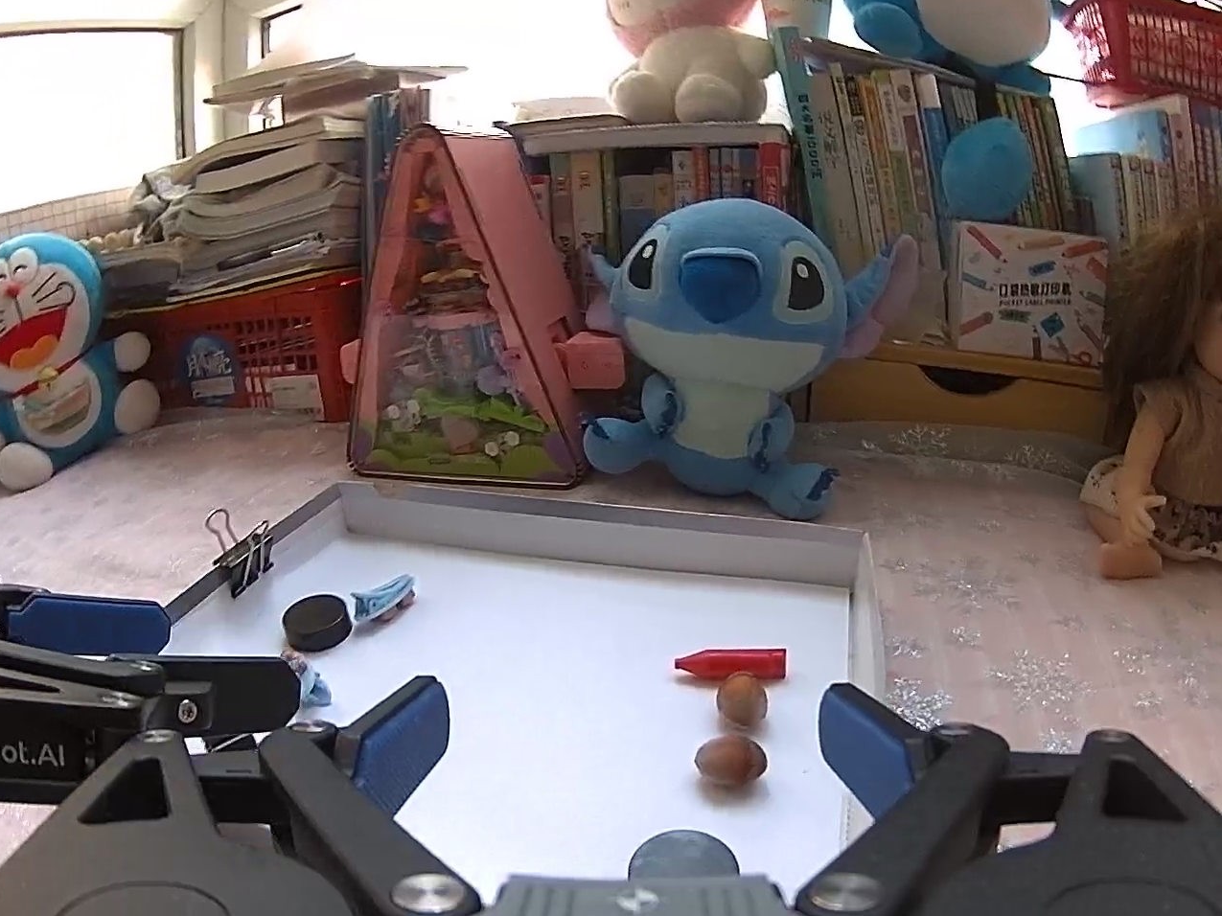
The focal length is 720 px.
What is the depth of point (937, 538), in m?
0.392
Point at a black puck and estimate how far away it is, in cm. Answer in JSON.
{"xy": [315, 622], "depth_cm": 30.6}
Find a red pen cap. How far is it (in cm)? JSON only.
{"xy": [709, 665], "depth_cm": 28.6}
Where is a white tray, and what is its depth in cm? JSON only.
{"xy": [550, 617], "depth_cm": 33.1}
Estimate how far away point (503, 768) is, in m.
0.246
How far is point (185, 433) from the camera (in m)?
0.582
